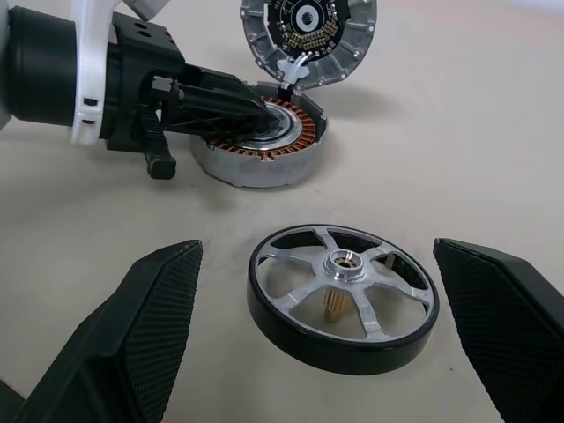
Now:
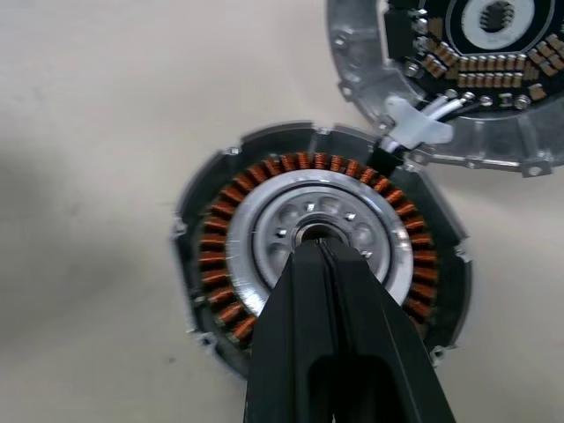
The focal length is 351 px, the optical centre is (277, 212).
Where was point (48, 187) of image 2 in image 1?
hidden
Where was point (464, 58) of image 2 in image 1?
[302, 37]
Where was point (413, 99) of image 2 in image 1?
[288, 60]
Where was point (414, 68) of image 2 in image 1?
[285, 46]
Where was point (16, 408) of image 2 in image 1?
[121, 205]
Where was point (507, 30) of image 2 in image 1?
[312, 22]
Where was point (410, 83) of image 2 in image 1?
[285, 53]
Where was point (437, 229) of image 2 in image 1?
[313, 113]
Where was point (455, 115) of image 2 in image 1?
[306, 62]
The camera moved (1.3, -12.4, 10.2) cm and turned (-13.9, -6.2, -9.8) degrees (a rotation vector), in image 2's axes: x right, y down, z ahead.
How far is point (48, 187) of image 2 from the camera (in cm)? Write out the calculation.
Same point in image 1: hidden, so can't triangulate
Depth ≈ 13.5 cm
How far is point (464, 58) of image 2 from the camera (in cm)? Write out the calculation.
Same point in image 1: (302, 37)
Lens distortion: small
Without the rotation = (302, 37) rotated by (13.9, 6.2, 9.8) degrees = (392, -79)
Shift in y = -79 - 58 = -137 px
Pixels from centre = -79 - 212 = -291 px
Depth = (focal length · move down - pixels from centre · move ahead) / shift = (351 · (-12.4) - (-291) · 10.2) / (-137) = (-4352.4 - (-2968.2)) / (-137) = -1384.2 / (-137) = 10.1 cm
